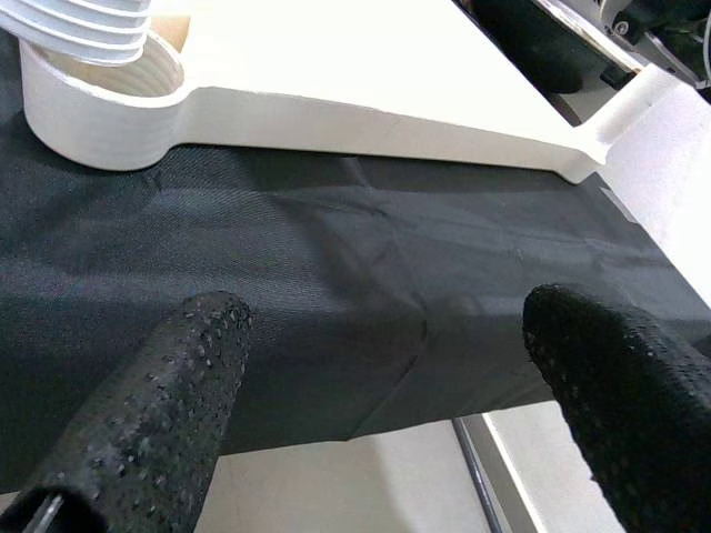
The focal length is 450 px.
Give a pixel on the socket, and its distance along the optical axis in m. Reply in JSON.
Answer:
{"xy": [100, 111], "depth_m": 0.140}

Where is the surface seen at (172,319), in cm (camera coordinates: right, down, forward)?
(-3.3, 0.9, 7.9)

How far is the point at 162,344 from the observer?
0.232 ft

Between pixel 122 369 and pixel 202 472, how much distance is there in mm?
20

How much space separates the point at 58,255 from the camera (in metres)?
0.132

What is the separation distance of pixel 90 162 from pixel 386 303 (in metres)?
0.122

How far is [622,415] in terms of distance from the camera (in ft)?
0.225

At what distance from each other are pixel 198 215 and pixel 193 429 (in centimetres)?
11.8

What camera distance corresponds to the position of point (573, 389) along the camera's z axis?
80mm

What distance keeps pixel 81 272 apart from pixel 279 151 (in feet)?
0.375

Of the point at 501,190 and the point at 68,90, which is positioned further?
the point at 501,190

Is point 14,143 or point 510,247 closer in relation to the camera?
point 14,143

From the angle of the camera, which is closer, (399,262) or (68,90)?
(68,90)

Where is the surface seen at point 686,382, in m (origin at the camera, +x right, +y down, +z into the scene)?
(0.045, 0.016, 0.061)

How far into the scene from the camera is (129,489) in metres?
0.054

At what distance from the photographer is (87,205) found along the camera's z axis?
0.482 ft

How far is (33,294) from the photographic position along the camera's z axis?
12.2cm

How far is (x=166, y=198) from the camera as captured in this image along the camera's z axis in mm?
167
